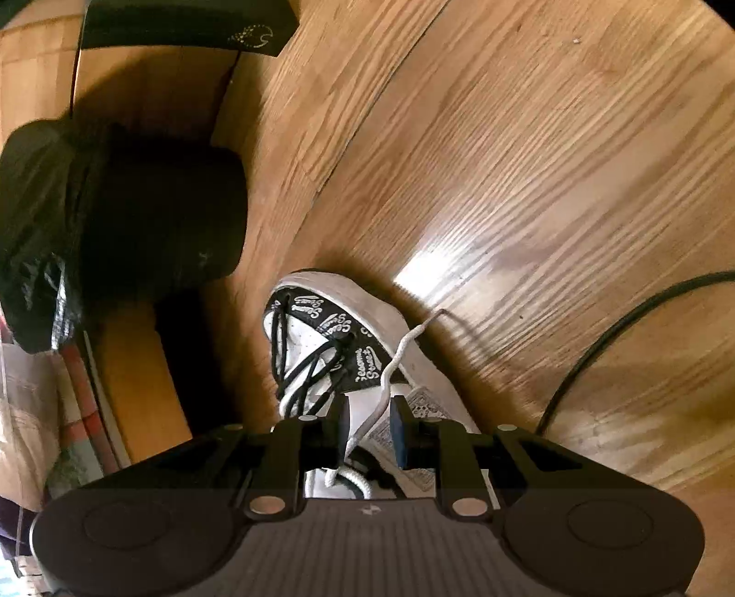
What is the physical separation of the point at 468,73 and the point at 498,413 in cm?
20.8

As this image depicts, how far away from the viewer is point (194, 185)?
0.33 meters

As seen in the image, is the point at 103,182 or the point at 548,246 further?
the point at 103,182

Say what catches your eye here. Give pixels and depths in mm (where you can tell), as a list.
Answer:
- shoe (331,340): 220 mm
- lace (391,368)

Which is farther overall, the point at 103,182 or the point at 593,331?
the point at 103,182

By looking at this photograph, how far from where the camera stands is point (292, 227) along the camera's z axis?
323 millimetres

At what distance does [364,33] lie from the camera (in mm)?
202

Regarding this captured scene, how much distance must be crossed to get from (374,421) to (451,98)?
19.7 centimetres

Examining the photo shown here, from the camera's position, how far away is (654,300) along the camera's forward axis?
11.6cm

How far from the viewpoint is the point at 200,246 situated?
1.198ft

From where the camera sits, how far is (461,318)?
7.97 inches

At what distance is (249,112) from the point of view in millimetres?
356

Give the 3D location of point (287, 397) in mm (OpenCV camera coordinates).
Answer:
(-56, 52, 238)

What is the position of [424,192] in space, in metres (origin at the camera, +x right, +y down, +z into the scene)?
(0.037, -0.084, 0.203)

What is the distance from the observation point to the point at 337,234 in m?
0.27

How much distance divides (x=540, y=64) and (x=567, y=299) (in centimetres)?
12.9

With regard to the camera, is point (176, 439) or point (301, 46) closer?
point (301, 46)

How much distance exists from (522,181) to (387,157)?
0.10m
